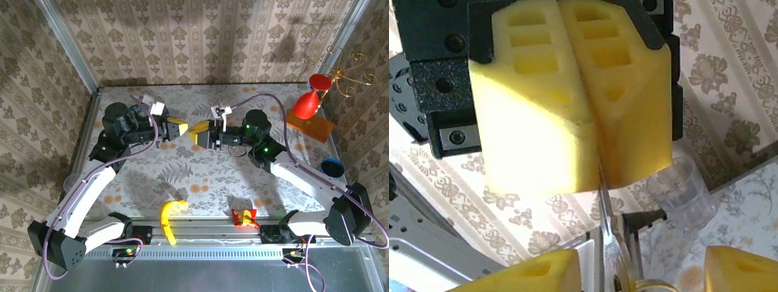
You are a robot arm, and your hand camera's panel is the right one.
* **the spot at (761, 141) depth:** 711 millimeters.
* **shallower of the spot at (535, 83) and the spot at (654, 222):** The spot at (535, 83).
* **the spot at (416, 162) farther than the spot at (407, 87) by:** 496 millimeters.
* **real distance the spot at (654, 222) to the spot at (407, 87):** 557 millimeters.
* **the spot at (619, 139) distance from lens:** 86 millimeters.
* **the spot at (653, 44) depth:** 106 millimeters.
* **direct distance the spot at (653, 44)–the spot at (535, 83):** 35 millimeters.
